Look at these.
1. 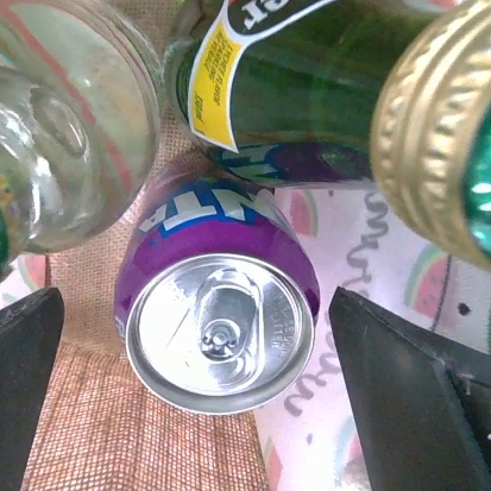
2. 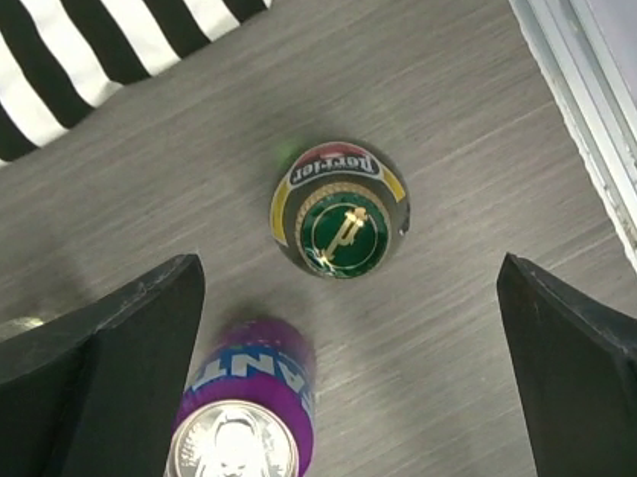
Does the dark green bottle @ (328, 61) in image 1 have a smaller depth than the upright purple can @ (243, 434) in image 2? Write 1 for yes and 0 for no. 1
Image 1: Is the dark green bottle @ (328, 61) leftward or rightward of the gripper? Right.
